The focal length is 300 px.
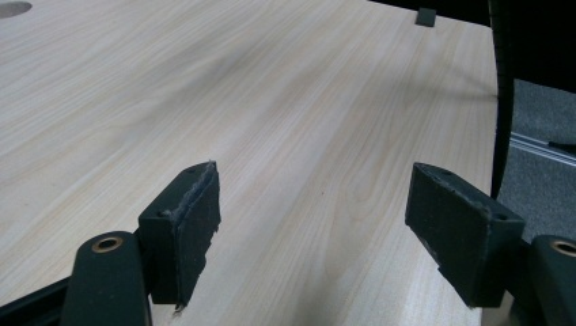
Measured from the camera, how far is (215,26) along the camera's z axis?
31.8 cm

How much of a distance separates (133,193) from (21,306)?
13.0cm

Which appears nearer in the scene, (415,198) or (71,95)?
(415,198)

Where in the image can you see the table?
[487,136]

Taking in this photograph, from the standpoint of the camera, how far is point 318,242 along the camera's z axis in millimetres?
160

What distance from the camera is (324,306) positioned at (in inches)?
5.47

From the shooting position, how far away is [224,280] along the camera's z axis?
14.6 cm

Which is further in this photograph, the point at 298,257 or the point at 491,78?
the point at 491,78

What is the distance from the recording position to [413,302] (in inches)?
5.55

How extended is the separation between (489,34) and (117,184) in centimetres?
39.1

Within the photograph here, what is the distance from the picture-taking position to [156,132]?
0.21 meters

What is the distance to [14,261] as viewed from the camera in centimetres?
15.0

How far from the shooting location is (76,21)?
32.1 cm

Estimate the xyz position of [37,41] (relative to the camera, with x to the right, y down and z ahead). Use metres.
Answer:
(-0.250, -0.121, 0.291)

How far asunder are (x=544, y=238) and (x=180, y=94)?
239 mm

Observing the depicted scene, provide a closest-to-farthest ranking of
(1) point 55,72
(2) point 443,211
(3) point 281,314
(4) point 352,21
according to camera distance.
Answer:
(2) point 443,211 < (3) point 281,314 < (1) point 55,72 < (4) point 352,21

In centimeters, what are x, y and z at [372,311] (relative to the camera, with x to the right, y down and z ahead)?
(4.0, 7.0, 13.8)

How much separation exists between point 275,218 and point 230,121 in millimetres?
89
